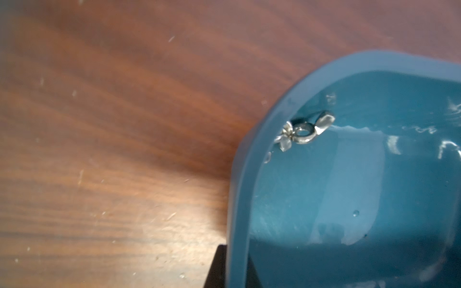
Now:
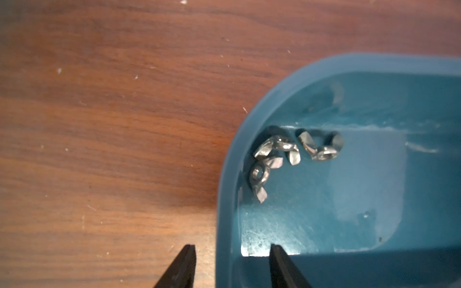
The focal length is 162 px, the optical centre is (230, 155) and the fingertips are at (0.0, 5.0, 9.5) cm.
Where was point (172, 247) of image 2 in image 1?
[172, 215]
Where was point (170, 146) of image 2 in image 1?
[191, 119]
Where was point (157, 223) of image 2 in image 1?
[163, 190]
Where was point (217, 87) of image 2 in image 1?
[246, 75]
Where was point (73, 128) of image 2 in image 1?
[87, 72]
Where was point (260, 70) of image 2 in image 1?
[284, 71]
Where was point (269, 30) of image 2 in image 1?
[300, 39]
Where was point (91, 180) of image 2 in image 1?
[99, 134]
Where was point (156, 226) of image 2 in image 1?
[161, 193]
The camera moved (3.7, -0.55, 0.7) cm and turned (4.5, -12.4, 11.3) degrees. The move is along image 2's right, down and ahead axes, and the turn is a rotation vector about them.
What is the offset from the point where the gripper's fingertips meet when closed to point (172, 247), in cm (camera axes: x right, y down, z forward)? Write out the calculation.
Same point in image 1: (172, 215)
Lens distortion: small
With the camera's turn undone = (172, 215) rotated by (-4.5, 12.4, -11.3) degrees = (221, 234)
Parallax in x = 221 - 172 = 49 px
Pixels from centre = 221 - 230 = -9 px
Depth = (focal length × move right - pixels from centre × move ahead) / parallax = (162 × 3.7 - (-9) × 0.7) / 49 = (599.4 - (-6.3)) / 49 = 605.7 / 49 = 12.4 cm
Right of the camera ≈ -4.5 cm
Down from the camera ≈ 6.6 cm
Offset = (right, down, depth) - fingertips = (-4.5, 6.6, 12.4) - (0.0, 5.0, 9.5) = (-4.5, 1.6, 2.9) cm
Would closing now pinch that exact spot? no
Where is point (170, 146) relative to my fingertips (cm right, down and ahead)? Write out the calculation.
Same point in image 1: (191, 119)
Lens distortion: small
With the camera's turn undone = (191, 119) rotated by (-4.5, 12.4, -11.3) degrees = (222, 138)
Parallax in x = 222 - 170 = 52 px
Pixels from centre = 222 - 230 = -8 px
Depth = (focal length × move right - pixels from centre × move ahead) / parallax = (162 × 3.7 - (-8) × 0.7) / 52 = (599.4 - (-5.6)) / 52 = 605 / 52 = 11.6 cm
Right of the camera = (x - centre x) × depth / focal length = (170 - 230) × 11.6 / 162 = -4.3 cm
Down from the camera = (y - centre y) × depth / focal length = (146 - 155) × 11.6 / 162 = -0.6 cm
Offset = (right, down, depth) - fingertips = (-4.3, -0.6, 11.6) - (0.0, 5.0, 9.5) = (-4.3, -5.6, 2.1) cm
Would closing now pinch that exact spot? no
